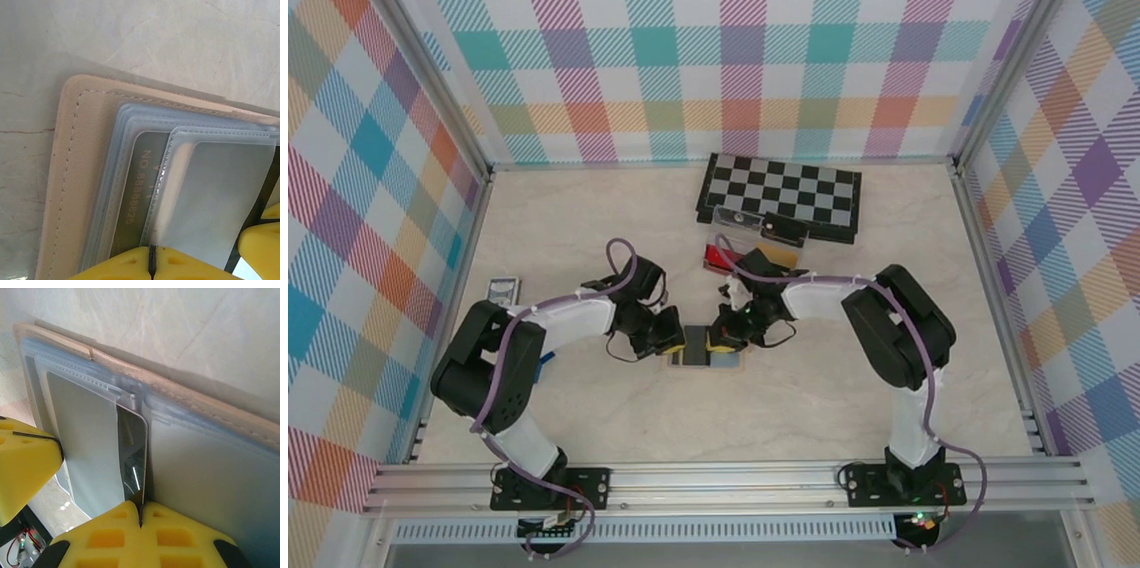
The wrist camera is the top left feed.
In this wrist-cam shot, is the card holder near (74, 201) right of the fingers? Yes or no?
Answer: No.
